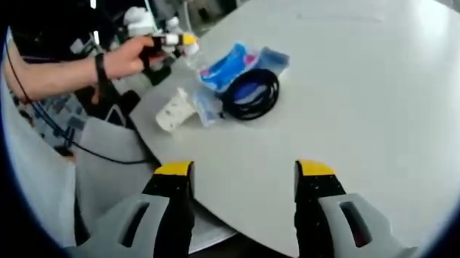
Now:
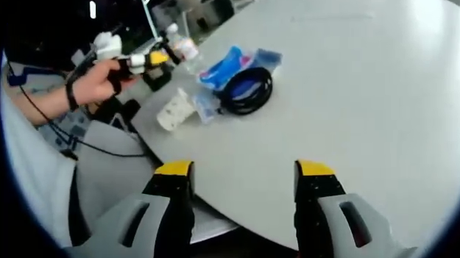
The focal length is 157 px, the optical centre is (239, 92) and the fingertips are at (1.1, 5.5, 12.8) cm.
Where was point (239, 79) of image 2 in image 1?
[243, 81]
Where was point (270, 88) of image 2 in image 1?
[277, 93]
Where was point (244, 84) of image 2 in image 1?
[248, 87]
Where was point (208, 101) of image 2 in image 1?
[210, 102]
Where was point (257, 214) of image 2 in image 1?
[256, 222]
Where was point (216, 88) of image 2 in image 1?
[217, 89]
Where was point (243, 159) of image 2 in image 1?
[245, 168]
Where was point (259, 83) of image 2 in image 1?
[264, 87]
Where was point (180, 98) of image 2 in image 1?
[180, 99]
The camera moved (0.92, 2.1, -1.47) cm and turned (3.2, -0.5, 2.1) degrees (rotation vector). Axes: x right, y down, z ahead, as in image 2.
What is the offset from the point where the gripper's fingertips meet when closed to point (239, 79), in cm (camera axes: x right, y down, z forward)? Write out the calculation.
Same point in image 1: (243, 81)
Lens distortion: too large to triangulate
Estimated depth ~ 32.3 cm
Right of the camera = (x - centre x) * depth / focal length = (239 - 239) * 32.3 / 157 = 0.0 cm
Down from the camera = (y - centre y) * depth / focal length = (79 - 92) * 32.3 / 157 = -2.7 cm
Offset = (right, down, depth) - fingertips = (0.0, -2.7, 32.3) - (1.1, 5.5, 12.8) = (-1.1, -8.2, 19.5) cm
Would the fingertips close on that exact spot? no
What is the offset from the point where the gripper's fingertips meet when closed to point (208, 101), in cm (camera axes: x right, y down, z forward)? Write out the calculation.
Same point in image 1: (210, 102)
Lens distortion: small
Corrected for the turn = (210, 102) rotated by (-3.2, 0.5, -2.1) degrees = (212, 112)
Parallax in y = 112 - 101 = 11 px
Pixels from centre = 112 - 92 = 20 px
Depth = (focal length * move down - pixels from centre * move ahead) / parallax = (157 * 2.1 - 20 * (-1.47)) / 11 = (329.7 - (-29.4)) / 11 = 359.1 / 11 = 32.6 cm
Right of the camera = (x - centre x) * depth / focal length = (208 - 239) * 32.6 / 157 = -6.4 cm
Down from the camera = (y - centre y) * depth / focal length = (101 - 92) * 32.6 / 157 = 1.9 cm
Offset = (right, down, depth) - fingertips = (-6.4, 1.9, 32.6) - (1.1, 5.5, 12.8) = (-7.5, -3.6, 19.8) cm
Would the fingertips close on that exact spot? no
